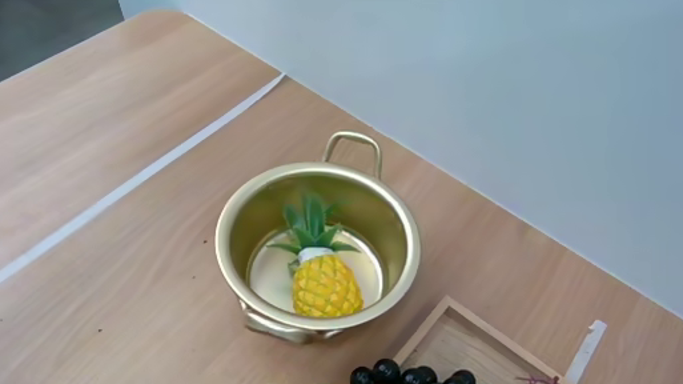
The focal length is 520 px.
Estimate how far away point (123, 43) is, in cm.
63.6
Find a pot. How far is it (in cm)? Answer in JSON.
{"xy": [380, 226], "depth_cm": 46.6}
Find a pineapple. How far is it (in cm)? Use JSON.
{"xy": [326, 291], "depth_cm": 41.0}
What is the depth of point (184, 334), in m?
0.441
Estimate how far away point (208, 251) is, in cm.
48.7
